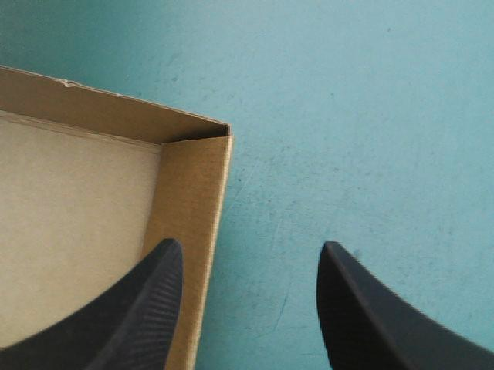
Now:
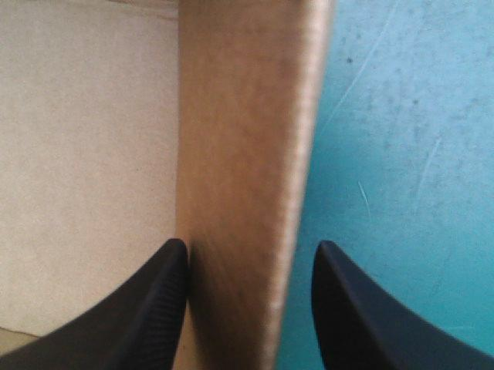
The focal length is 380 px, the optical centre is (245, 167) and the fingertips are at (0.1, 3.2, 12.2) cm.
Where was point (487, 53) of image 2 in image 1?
[297, 182]
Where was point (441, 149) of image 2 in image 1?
[282, 224]
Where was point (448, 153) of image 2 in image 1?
[285, 226]
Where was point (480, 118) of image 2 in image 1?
[297, 209]
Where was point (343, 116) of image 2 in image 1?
[237, 205]
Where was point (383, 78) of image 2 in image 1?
[254, 189]
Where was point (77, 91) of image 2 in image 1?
[96, 184]
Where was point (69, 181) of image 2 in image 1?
[78, 236]
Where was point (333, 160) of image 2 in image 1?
[233, 227]
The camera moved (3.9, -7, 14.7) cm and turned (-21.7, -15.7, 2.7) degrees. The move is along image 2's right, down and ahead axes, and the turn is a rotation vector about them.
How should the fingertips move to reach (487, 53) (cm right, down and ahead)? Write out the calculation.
In image 1: (297, 182)
Lens distortion: small
With the camera's turn undone = (297, 182) rotated by (21.7, 15.7, -2.7) degrees = (416, 21)
Parallax in x = 416 - 487 = -71 px
Pixels from centre = 416 - 245 = 171 px
Depth = (focal length × move right - pixels from centre × move ahead) / parallax = (380 × 3.9 - 171 × 14.7) / (-71) = (1482 - 2513.7) / (-71) = -1031.7 / (-71) = 14.5 cm
Right of the camera = (x - centre x) × depth / focal length = (487 - 245) × 14.5 / 380 = 9.2 cm
Down from the camera = (y - centre y) × depth / focal length = (53 - 167) × 14.5 / 380 = -4.3 cm
Offset = (right, down, depth) - fingertips = (9.2, -4.3, 14.5) - (0.1, 3.2, 12.2) = (9.1, -7.5, 2.3) cm
Between the fingers? no
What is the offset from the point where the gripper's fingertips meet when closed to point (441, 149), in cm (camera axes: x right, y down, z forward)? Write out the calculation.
In image 1: (282, 224)
Lens distortion: small
With the camera's turn undone = (282, 224) rotated by (21.7, 15.7, -2.7) degrees = (395, 71)
Parallax in y = 71 - 149 = -78 px
Pixels from centre = 71 - 167 = -96 px
Depth = (focal length × move down - pixels from centre × move ahead) / parallax = (380 × (-7) - (-96) × 14.7) / (-78) = (-2660 - (-1411.2)) / (-78) = -1248.8 / (-78) = 16.0 cm
Right of the camera ≈ 8.1 cm
Down from the camera ≈ -0.7 cm
Offset = (right, down, depth) - fingertips = (8.1, -0.7, 16.0) - (0.1, 3.2, 12.2) = (8.0, -3.9, 3.8) cm
Between the fingers? no
